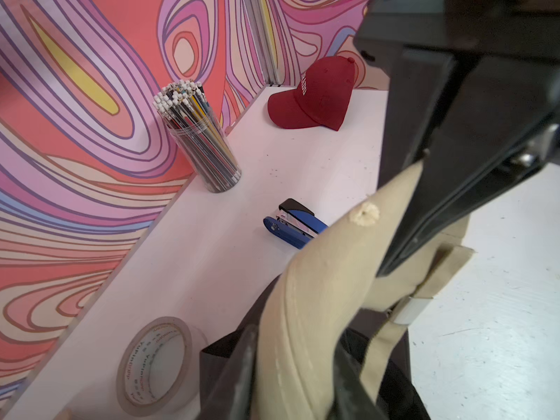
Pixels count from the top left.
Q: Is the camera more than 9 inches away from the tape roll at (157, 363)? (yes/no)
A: Yes
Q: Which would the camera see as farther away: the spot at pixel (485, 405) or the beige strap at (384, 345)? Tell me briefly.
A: Probably the spot at pixel (485, 405).
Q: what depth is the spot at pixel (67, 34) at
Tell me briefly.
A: It's about 14 inches away.
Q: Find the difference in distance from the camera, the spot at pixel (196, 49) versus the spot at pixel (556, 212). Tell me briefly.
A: About 8 inches.
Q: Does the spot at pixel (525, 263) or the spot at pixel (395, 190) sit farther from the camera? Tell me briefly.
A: It would be the spot at pixel (525, 263).
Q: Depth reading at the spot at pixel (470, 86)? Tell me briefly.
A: Maybe 3 inches.
